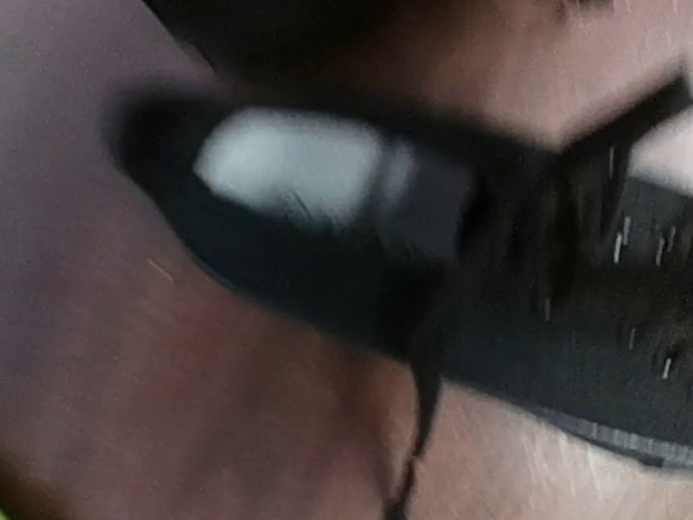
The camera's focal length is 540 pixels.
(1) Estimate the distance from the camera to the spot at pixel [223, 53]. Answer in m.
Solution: Its depth is about 0.17 m.
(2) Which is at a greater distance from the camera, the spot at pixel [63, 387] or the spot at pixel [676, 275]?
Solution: The spot at pixel [63, 387] is further away.
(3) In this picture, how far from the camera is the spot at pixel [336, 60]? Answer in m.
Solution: About 0.18 m.
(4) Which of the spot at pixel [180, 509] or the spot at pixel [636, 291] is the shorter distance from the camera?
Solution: It looks like the spot at pixel [636, 291] is nearer.
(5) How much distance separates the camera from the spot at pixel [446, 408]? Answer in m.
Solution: The spot at pixel [446, 408] sits about 0.17 m away.
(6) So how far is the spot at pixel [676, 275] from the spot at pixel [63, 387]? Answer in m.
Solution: Looks like 0.21 m.
